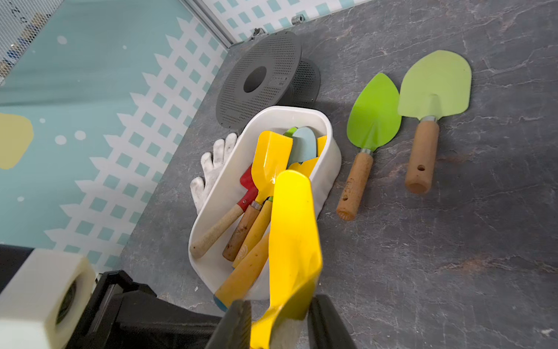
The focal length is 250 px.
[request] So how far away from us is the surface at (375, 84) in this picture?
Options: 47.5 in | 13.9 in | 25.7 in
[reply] 13.9 in
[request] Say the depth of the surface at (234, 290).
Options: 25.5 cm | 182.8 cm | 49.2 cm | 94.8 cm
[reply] 25.5 cm
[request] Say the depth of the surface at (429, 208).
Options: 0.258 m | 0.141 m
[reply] 0.258 m
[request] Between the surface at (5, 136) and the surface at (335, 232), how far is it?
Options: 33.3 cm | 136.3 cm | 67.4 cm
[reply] 67.4 cm
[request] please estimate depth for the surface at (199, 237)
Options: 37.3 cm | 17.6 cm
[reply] 37.3 cm
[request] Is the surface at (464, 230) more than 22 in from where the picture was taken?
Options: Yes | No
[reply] No
